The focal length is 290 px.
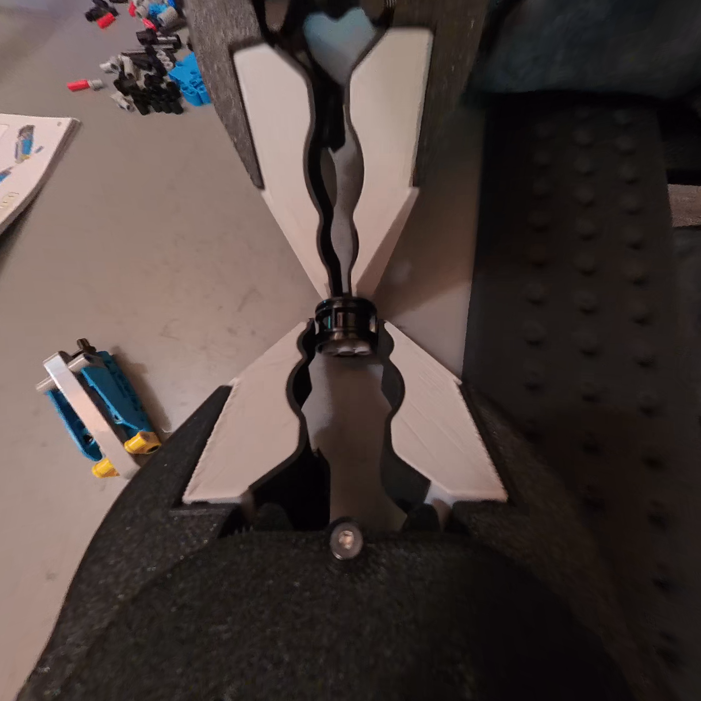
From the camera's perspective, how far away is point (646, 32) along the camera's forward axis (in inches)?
5.99

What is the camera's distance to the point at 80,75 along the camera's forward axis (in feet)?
0.796

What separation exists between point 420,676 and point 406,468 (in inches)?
1.35

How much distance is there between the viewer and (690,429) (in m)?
0.123

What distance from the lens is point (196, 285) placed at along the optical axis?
0.178 metres

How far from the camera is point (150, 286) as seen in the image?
18.0 cm

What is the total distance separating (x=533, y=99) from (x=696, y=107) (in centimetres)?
10.3

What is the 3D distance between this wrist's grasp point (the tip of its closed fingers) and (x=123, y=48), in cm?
32.6

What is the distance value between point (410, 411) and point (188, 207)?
204 mm

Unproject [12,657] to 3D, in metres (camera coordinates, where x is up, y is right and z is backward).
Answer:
(-0.131, -0.144, -0.126)

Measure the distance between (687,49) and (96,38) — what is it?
428 mm

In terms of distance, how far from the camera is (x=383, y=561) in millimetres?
49

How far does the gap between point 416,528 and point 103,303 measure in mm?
211

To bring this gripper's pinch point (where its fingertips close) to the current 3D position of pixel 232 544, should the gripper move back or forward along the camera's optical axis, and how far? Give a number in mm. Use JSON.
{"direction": "back", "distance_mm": 102}

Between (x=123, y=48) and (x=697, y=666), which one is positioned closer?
(x=697, y=666)

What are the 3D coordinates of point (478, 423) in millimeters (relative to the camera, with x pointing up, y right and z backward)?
(-20, 35, -80)

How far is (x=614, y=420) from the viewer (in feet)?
0.412

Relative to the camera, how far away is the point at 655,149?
0.556 ft

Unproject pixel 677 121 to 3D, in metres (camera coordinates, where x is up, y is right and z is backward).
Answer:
(0.153, 0.218, -0.196)

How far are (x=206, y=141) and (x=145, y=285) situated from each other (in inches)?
4.70

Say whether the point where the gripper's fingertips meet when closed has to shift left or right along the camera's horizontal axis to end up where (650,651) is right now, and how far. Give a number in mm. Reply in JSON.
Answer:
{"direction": "right", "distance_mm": 103}

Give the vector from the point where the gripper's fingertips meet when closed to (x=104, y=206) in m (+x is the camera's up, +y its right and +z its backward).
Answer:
(0.083, -0.167, -0.047)

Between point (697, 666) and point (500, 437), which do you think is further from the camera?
point (697, 666)

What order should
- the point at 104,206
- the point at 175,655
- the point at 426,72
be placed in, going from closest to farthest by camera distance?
1. the point at 175,655
2. the point at 426,72
3. the point at 104,206

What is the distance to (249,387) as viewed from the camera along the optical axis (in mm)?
91

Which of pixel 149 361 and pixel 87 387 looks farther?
pixel 149 361

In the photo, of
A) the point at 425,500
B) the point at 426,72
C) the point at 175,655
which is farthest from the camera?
the point at 426,72
